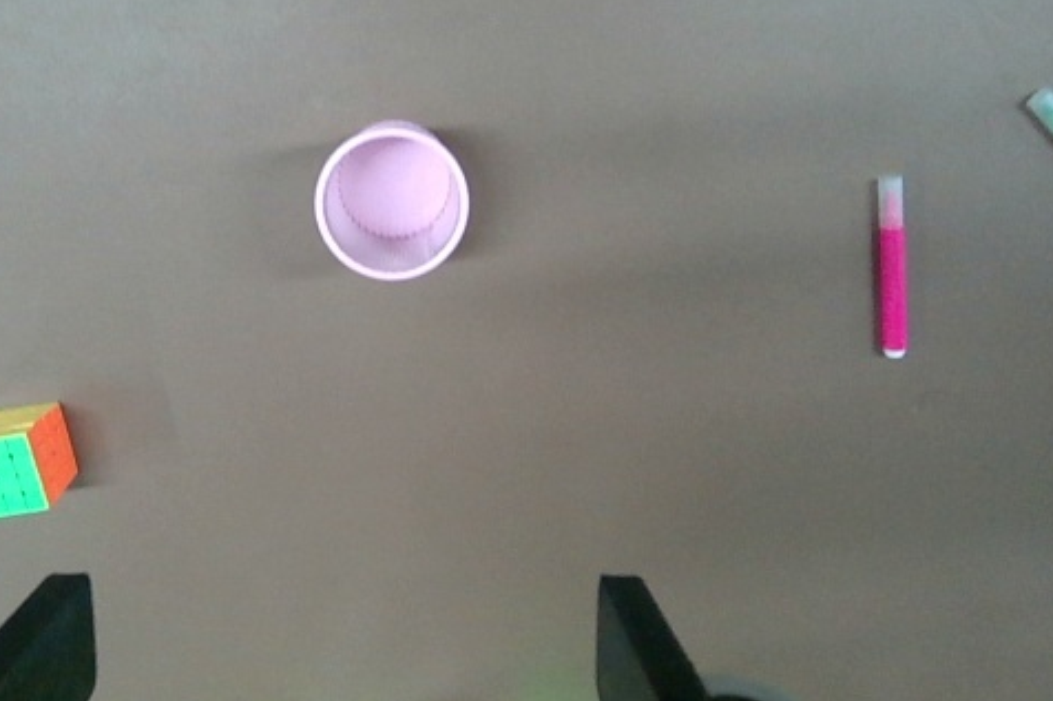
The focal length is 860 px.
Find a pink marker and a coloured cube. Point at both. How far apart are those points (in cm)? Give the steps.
Pink marker: at (892, 295), depth ~ 60.9 cm
Coloured cube: at (12, 461), depth ~ 60.1 cm
Gap across the image ~ 63.6 cm
Depth gap = 60.9 - 60.1 = 0.8 cm
Total distance = sqrt(gap across the image**2 + depth gap**2) = sqrt(63.6**2 + 0.8**2) = 63.6 cm
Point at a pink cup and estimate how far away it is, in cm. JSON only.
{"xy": [390, 191], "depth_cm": 58.7}
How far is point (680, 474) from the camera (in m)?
0.656
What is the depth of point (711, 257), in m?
0.610
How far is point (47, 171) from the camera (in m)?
0.598
